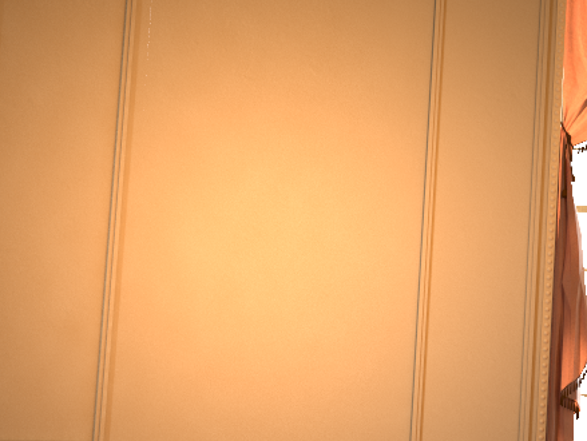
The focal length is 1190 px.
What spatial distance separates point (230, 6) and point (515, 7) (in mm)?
1442

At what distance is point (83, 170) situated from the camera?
5199mm

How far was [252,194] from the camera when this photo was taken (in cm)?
561

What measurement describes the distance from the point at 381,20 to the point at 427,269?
1.24 m

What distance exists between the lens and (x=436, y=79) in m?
5.90

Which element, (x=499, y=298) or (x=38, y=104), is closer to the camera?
(x=38, y=104)

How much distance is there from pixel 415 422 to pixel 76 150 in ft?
6.77

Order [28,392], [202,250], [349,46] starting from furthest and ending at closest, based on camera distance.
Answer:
[349,46] > [202,250] > [28,392]

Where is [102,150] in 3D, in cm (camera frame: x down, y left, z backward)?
(-31, 85, -526)

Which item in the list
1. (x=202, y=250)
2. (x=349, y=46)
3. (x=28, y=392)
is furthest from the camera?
(x=349, y=46)

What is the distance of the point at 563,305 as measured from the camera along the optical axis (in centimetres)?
574

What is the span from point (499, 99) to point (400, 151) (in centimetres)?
56

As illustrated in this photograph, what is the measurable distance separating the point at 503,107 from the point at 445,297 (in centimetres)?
99

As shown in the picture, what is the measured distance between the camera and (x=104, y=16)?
5311 mm

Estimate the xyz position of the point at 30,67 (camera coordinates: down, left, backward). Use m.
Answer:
(-0.65, 1.12, -5.06)

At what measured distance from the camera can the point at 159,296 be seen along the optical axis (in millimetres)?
5365

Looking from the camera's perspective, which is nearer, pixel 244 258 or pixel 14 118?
pixel 14 118

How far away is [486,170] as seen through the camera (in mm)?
5888

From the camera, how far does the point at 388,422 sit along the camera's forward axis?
570 cm

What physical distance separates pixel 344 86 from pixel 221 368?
1.50 m

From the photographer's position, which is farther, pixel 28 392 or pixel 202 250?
pixel 202 250

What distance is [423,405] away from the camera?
573 cm

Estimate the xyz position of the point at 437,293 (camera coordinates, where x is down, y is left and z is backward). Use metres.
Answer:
(0.36, -0.70, -5.80)
